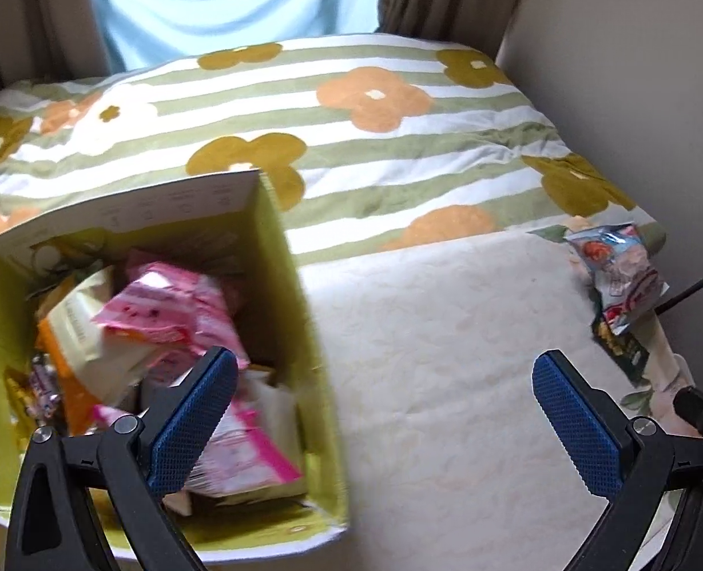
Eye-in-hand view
From this vantage point, how far off is the spot at pixel (397, 125), in cm? Number only.

75.3

From this vantage point, how far off is the spot at pixel (608, 230), in cm? Number only.

34.4

From this vantage point, how far off is the spot at pixel (502, 402), in cm? Number only.

29.7

From this vantage point, how far off is the spot at pixel (105, 170), in cm? Number only.

64.5

From this vantage point, how far off is the spot at pixel (603, 388), in cm? Number only.

29.8

From this vantage point, how far off is the spot at pixel (566, 258), in cm? Number only.

37.9

Guess how far the spot at pixel (611, 411) is from the lens. (Unit: cm) Number only.

6.7

How long would a straight line from the spot at pixel (611, 411) to the spot at pixel (566, 258) be, in cm? Number only.

37.6

